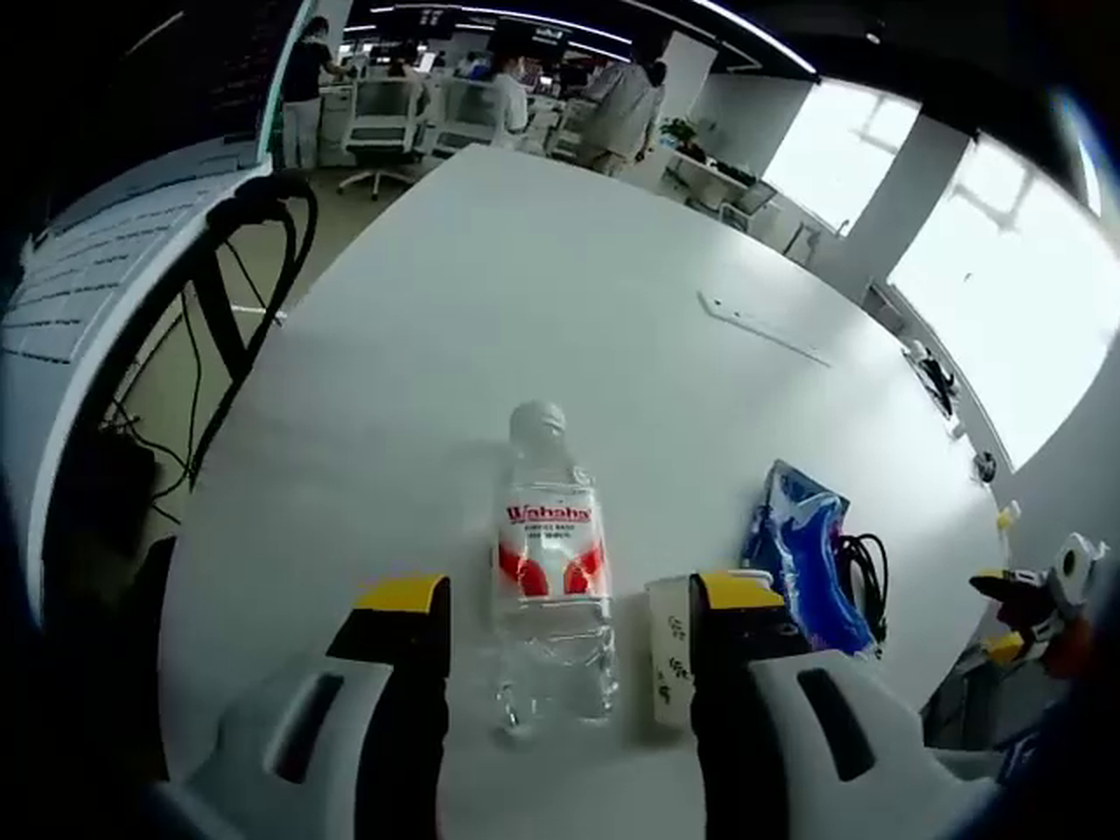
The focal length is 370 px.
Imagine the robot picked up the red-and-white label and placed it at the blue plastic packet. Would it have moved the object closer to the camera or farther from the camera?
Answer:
farther
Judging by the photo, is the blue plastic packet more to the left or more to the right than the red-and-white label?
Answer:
right
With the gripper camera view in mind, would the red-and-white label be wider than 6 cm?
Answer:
no
